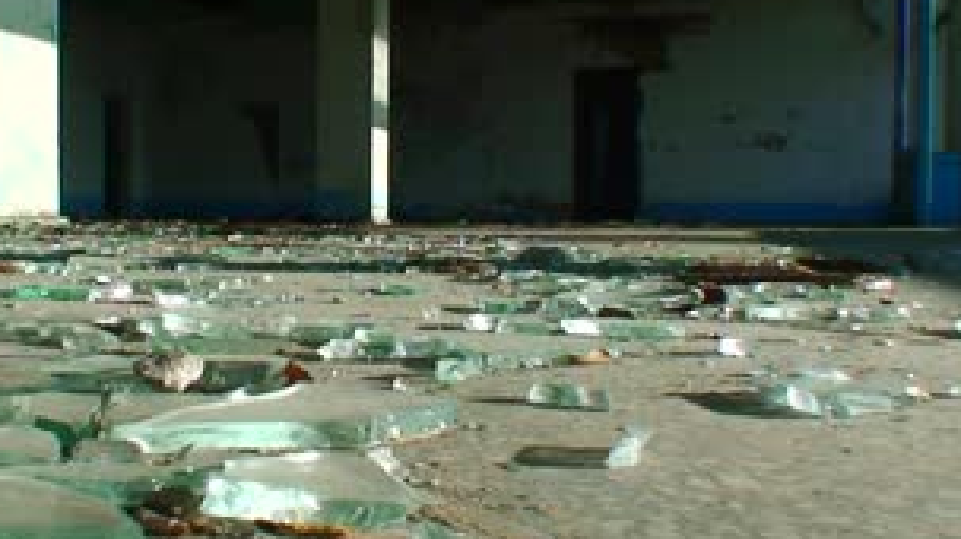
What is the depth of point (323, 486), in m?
1.219
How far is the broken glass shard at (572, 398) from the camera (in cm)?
200.6
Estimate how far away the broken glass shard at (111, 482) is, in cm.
125.9
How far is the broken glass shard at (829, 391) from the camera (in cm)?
198.8
